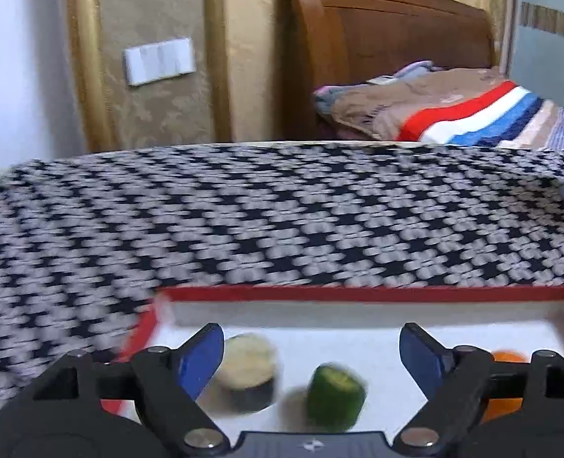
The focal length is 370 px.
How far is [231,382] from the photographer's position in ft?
0.581

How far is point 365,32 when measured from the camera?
115.1 centimetres

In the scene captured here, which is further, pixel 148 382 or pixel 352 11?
pixel 352 11

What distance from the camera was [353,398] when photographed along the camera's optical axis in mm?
165

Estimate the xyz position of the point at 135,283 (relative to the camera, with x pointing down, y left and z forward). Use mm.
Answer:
(44, 124, 292)

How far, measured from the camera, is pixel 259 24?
97.9 centimetres

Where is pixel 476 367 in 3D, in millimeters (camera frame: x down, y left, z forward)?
(35, -49, 79)

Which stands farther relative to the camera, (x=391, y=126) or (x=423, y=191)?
(x=391, y=126)

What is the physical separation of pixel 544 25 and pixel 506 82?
1.786 m

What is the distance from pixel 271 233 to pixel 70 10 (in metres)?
0.698

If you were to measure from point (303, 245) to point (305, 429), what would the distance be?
173 mm

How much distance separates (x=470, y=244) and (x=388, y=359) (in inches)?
6.56

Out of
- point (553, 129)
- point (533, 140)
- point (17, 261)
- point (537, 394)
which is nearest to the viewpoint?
point (537, 394)

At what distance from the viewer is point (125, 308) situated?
0.266m

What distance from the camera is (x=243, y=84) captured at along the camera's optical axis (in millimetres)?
1033

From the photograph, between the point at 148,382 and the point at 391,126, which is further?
the point at 391,126

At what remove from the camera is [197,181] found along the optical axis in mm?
432

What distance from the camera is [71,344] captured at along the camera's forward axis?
233 mm

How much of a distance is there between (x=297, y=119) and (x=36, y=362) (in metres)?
1.038

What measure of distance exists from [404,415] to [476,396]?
0.460ft

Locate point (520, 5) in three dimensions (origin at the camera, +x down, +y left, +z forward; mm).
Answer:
(-2075, -2098, 2351)

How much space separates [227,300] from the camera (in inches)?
9.10

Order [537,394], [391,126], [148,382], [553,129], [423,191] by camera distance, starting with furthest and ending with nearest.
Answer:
[553,129] → [391,126] → [423,191] → [148,382] → [537,394]
